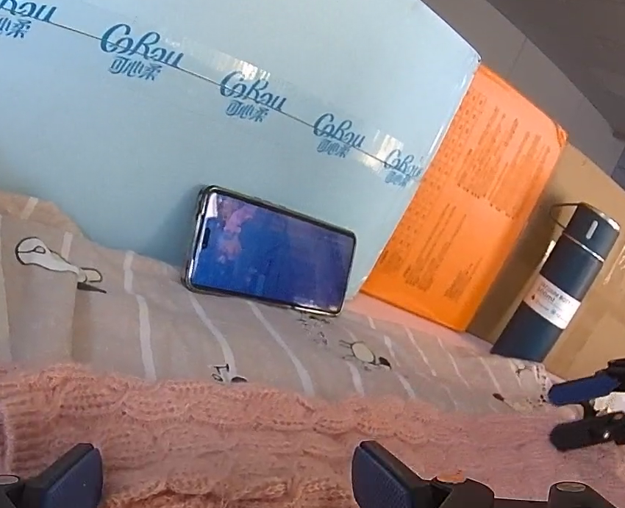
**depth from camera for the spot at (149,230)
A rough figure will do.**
369 mm

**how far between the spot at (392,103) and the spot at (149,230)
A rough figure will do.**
223 mm

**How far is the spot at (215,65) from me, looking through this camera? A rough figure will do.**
340 mm

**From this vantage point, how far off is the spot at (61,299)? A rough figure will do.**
239 mm

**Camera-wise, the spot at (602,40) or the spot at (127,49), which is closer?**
the spot at (127,49)

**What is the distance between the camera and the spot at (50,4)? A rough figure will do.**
262 mm

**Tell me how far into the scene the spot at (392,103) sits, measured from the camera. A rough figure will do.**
443 mm

